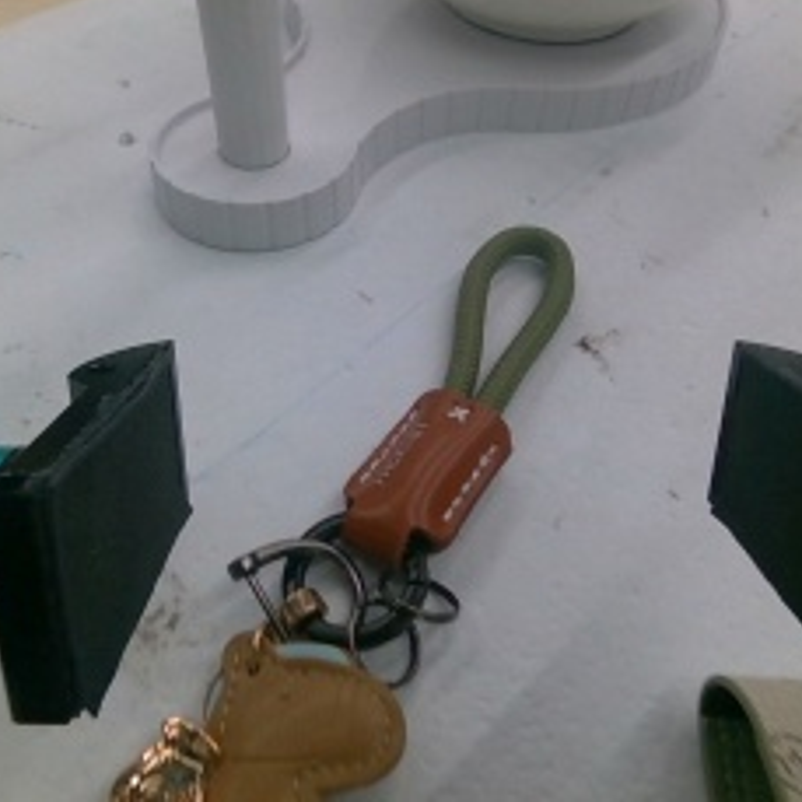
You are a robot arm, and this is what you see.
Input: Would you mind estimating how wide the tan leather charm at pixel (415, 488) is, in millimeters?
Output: Just about 23mm.
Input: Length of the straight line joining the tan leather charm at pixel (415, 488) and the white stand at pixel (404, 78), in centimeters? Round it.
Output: Straight line: 15cm.
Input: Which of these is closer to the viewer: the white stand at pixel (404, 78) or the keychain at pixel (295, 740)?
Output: I'd say the keychain.
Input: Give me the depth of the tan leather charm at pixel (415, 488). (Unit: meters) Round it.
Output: 0.15m, roughly.
